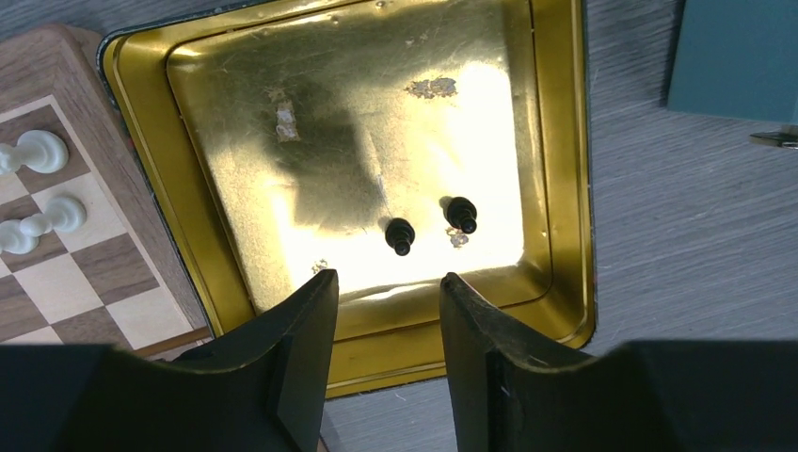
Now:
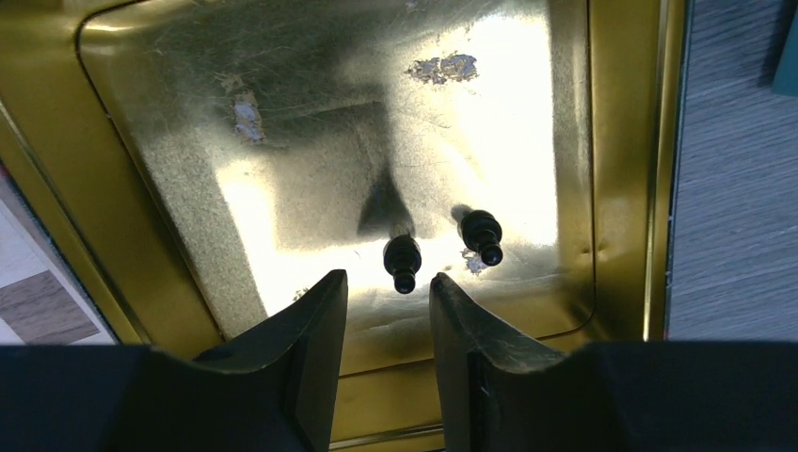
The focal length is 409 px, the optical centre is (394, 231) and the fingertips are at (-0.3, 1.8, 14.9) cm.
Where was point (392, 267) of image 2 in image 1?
[392, 240]
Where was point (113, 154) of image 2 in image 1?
[182, 146]
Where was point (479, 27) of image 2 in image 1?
[457, 59]
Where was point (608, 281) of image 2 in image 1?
[561, 257]
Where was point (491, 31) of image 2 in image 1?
[467, 62]
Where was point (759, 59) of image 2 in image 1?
[658, 87]
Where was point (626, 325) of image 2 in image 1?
[578, 295]
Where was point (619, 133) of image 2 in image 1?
[559, 135]
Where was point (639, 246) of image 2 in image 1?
[576, 232]
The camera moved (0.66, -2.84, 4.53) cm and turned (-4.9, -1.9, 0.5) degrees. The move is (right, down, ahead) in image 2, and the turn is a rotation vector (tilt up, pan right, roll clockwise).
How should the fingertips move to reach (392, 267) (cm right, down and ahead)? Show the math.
Same point in image 1: (392, 240)
Lens distortion: small
With the camera's turn undone = (392, 240) rotated by (4.9, 1.9, -0.5) degrees = (406, 205)
Shift in y = 205 − 267 = -62 px
Pixels from centre = 205 − 231 = -26 px
Depth = (focal length × move down − pixels from centre × move ahead) / shift = (409 × (-2.84) − (-26) × 4.53) / (-62) = (-1161.56 − (-117.78)) / (-62) = -1043.78 / (-62) = 16.8 cm
Right of the camera = (x − centre x) × depth / focal length = (392 − 394) × 16.8 / 409 = -0.1 cm
Down from the camera = (y − centre y) × depth / focal length = (267 − 231) × 16.8 / 409 = 1.5 cm
Offset = (right, down, depth) − fingertips = (-0.1, 1.5, 16.8) − (-0.3, 1.8, 14.9) = (0.2, -0.3, 1.9) cm
Between the fingers? maybe
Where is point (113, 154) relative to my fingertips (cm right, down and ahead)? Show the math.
Same point in image 1: (182, 146)
Lens distortion: small
With the camera's turn undone = (182, 146) rotated by (4.9, 1.9, -0.5) degrees = (194, 112)
Shift in x = 194 − 113 = 81 px
Pixels from centre = 194 − 394 = -200 px
Depth = (focal length × move right − pixels from centre × move ahead) / shift = (409 × 0.66 − (-200) × 4.53) / 81 = (269.94 − (-906)) / 81 = 1175.94 / 81 = 14.5 cm
Right of the camera ≈ -10.1 cm
Down from the camera ≈ -2.8 cm
Offset = (right, down, depth) − fingertips = (-10.1, -2.8, 14.5) − (-0.3, 1.8, 14.9) = (-9.8, -4.6, -0.4) cm
Between the fingers? no
